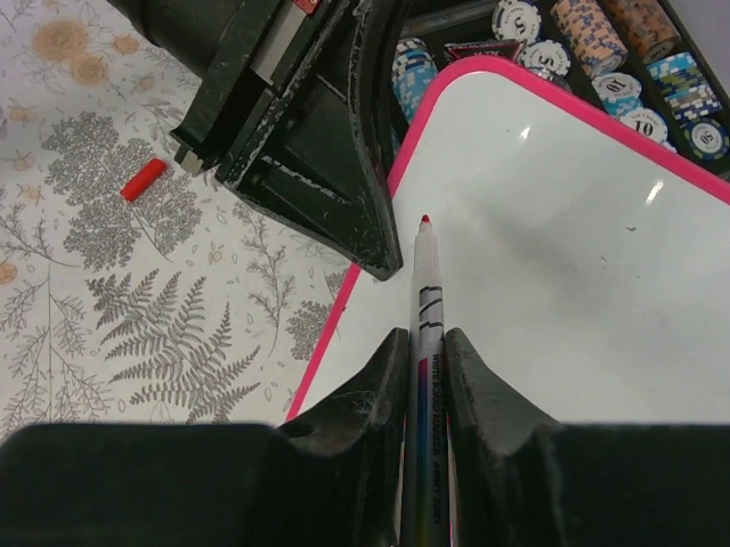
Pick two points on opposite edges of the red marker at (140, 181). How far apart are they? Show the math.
Physical size: about 4.2 cm
Edges: (124, 198), (162, 160)
Size in the image = sqrt((162 - 124)^2 + (198 - 160)^2) = 54 px
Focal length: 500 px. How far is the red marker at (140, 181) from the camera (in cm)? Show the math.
Depth = focal length * physical size / size in the image = 500 * 4.2 / 54 = 38.9 cm
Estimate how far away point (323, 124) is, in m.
0.20
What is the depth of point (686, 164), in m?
0.17
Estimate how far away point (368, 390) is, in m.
0.09
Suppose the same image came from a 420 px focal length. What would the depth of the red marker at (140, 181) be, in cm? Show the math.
Depth = focal length * physical size / size in the image = 420 * 4.2 / 54 = 32.7 cm
